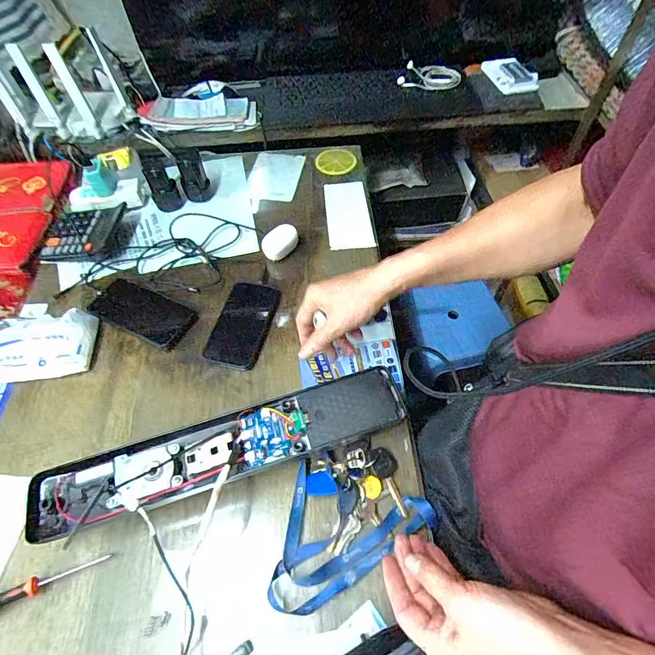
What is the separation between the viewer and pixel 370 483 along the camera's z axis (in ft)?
1.52

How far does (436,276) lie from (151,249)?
52.3 centimetres

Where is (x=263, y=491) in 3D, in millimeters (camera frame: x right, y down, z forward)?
(-79, 201, 484)

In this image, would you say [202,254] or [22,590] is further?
[202,254]

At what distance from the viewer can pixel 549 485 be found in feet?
0.93

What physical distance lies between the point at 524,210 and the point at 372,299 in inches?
6.76

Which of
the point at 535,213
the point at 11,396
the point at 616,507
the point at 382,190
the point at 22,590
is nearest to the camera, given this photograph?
the point at 616,507

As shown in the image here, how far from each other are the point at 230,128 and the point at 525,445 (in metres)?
0.81

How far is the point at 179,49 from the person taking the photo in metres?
0.89

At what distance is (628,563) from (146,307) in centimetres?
63.2

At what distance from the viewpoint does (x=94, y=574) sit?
0.44 metres

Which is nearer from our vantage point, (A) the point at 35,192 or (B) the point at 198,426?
(B) the point at 198,426

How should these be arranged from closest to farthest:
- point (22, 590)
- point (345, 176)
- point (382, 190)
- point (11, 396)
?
point (22, 590)
point (11, 396)
point (345, 176)
point (382, 190)

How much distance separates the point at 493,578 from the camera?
40.9 cm

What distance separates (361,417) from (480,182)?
882 mm

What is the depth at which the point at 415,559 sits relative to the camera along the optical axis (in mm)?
346

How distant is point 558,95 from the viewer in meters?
0.90

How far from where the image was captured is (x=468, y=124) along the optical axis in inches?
32.59

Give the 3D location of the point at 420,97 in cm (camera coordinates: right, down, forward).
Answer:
(19.9, -49.5, 85.1)

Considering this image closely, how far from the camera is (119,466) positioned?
0.44m

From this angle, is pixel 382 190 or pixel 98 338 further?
pixel 382 190

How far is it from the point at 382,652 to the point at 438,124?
890mm

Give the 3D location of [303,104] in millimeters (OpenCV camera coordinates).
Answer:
(-54, -488, 867)
